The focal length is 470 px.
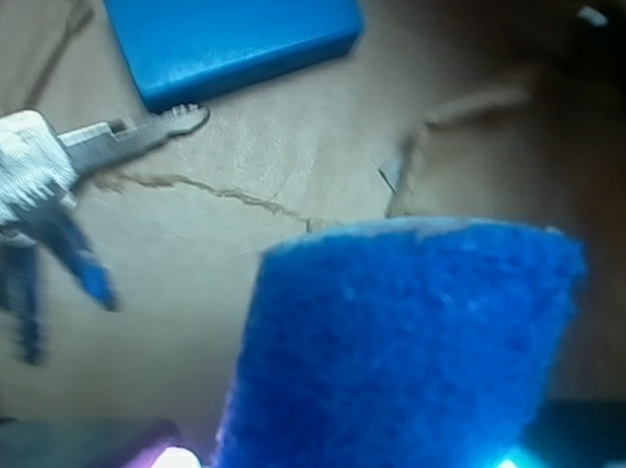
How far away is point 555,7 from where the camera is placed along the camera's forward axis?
0.183 m

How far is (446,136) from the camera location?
0.545 feet

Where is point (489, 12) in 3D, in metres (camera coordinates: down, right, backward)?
(-0.081, 0.064, -0.175)

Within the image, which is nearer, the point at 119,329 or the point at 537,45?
the point at 119,329

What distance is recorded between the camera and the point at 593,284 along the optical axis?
17.6cm

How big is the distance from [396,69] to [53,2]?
0.353 ft

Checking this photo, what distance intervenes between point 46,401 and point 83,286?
34 millimetres

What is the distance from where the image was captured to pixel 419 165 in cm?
16.2

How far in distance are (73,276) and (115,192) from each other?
0.089ft

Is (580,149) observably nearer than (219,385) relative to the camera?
No

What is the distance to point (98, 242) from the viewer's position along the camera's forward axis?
5.32 inches

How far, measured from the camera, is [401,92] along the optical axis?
16.4 cm

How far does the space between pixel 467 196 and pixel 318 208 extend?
53 millimetres

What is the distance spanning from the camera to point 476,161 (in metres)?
0.168

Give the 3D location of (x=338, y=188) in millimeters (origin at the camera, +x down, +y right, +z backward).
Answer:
(-15, 8, -156)

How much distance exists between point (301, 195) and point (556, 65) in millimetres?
113

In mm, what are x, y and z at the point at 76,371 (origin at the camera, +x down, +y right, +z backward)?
(39, -68, -130)

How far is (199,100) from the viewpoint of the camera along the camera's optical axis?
0.476 ft

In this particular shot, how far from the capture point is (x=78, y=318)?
0.434 feet

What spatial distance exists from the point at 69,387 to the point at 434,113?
0.145 meters

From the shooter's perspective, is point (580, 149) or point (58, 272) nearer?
point (58, 272)
